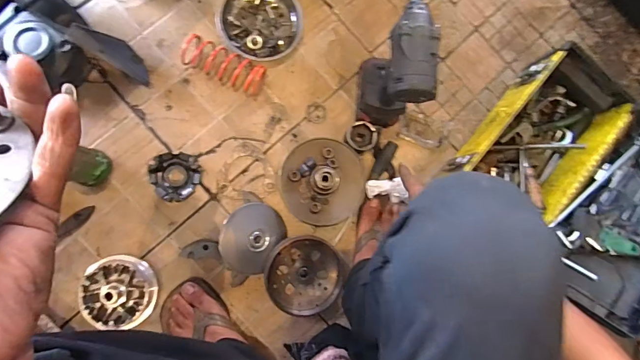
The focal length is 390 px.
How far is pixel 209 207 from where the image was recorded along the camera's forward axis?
27.16 inches

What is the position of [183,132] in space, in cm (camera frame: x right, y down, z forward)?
(-24.2, -8.4, 69.5)

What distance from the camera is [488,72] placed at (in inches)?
30.27

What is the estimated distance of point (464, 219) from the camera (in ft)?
0.787

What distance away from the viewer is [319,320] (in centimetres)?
69.4

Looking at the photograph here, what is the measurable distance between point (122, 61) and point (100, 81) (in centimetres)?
5.9

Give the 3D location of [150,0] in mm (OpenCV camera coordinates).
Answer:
(-312, -329, 720)

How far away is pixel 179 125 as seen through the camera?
2.281ft

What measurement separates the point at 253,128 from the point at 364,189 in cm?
23.0

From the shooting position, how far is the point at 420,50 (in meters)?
0.489

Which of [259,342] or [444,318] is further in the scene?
[259,342]

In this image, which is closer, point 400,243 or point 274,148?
point 400,243

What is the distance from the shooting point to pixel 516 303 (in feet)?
0.753

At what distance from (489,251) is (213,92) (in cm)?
59.3

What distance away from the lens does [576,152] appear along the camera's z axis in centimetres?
69.0

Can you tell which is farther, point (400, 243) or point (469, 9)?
point (469, 9)

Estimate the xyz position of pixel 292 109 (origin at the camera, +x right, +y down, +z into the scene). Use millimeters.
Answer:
(-51, -130, 717)

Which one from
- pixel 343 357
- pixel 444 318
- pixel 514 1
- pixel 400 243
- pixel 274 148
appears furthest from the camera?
pixel 514 1

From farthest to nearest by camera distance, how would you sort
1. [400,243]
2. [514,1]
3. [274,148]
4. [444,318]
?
1. [514,1]
2. [274,148]
3. [400,243]
4. [444,318]

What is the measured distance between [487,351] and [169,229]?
57.2 centimetres

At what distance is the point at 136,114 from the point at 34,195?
1.786 feet

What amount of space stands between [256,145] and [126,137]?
0.223 metres

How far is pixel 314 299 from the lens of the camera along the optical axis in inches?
26.38
